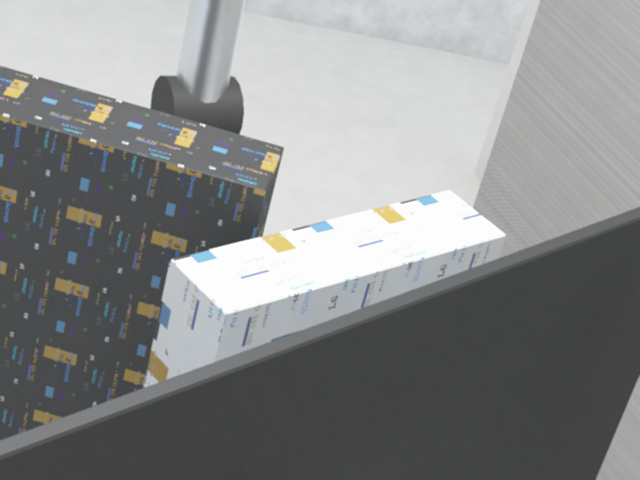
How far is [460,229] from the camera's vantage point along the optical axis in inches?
37.40

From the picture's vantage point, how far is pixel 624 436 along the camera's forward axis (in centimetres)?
134.4

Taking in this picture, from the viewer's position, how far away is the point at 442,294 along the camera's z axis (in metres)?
0.663

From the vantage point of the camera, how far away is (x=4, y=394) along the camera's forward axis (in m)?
1.004

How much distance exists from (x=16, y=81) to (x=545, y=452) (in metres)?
0.372

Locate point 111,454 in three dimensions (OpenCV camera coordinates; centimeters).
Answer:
(-7.3, 7.5, 56.4)

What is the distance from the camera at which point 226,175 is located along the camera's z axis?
900mm

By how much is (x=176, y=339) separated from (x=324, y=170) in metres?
2.259

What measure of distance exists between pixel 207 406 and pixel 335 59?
298.1 centimetres

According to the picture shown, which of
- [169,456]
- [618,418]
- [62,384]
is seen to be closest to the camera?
[169,456]

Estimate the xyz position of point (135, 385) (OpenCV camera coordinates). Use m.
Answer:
(-0.113, 0.089, 0.982)

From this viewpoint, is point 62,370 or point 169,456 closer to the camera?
point 169,456

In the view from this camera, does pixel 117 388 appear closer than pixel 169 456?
No

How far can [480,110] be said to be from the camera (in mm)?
3484

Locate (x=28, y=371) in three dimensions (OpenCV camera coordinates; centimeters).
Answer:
(-18.0, 8.1, 99.1)

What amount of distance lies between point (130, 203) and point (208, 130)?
6.5 centimetres

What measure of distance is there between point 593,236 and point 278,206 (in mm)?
2251

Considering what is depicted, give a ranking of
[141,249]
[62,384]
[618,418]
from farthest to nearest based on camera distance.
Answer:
[62,384], [141,249], [618,418]

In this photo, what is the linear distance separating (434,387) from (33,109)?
0.330 meters

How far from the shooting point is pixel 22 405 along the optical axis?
1006 mm

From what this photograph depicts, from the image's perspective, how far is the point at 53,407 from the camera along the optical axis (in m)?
1.003

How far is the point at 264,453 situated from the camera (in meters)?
0.635
